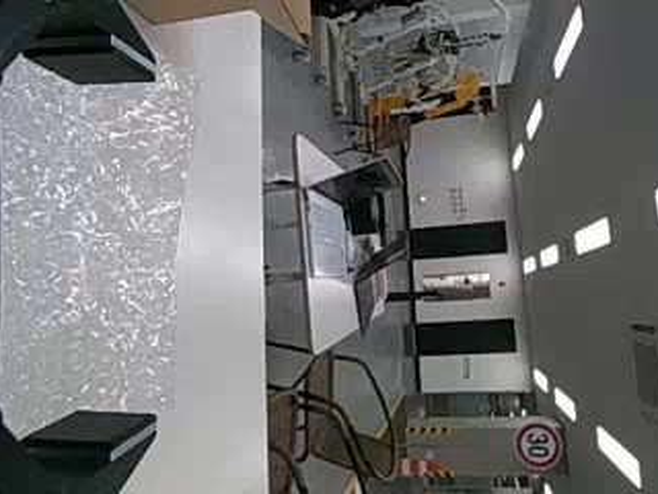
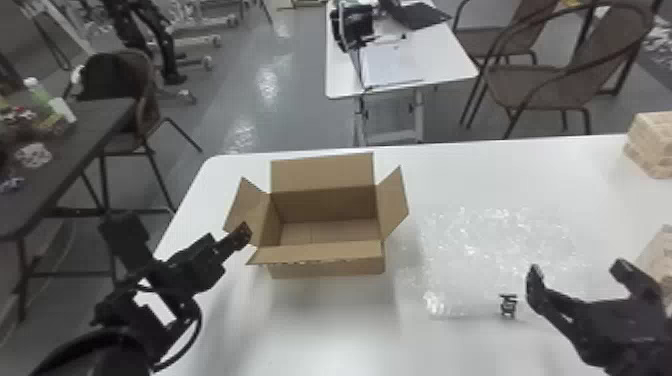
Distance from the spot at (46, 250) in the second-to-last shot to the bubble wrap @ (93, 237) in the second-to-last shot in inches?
Around 1.5 inches

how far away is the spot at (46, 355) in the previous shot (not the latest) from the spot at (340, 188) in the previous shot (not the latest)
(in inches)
Around 42.6 inches

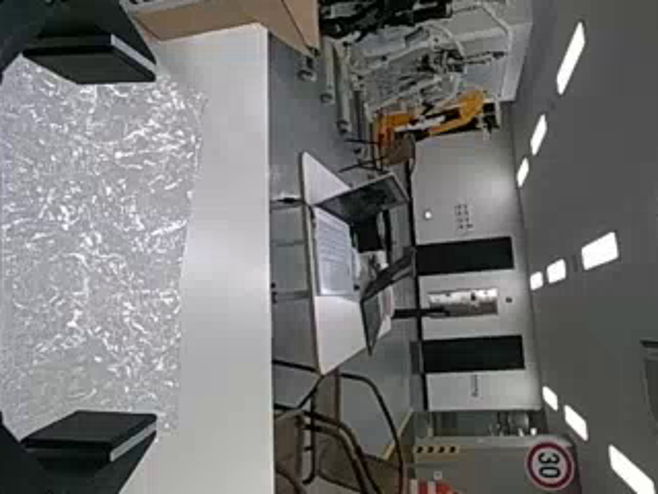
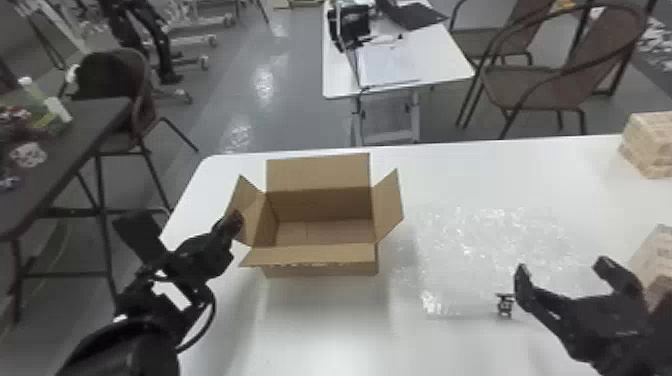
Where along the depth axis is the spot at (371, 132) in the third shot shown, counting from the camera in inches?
Around 240.5 inches

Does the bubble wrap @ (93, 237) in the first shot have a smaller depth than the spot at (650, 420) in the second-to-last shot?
Yes

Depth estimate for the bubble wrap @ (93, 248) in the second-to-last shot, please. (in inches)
Around 12.2 inches

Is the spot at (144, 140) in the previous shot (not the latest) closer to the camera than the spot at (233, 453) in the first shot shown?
Yes

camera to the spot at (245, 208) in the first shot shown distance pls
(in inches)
Around 24.3 inches

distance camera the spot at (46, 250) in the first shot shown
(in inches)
Around 11.2 inches

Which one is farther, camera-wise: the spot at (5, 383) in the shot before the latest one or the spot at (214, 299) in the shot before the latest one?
The spot at (214, 299) in the shot before the latest one

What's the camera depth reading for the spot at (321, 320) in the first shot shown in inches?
Around 49.6 inches

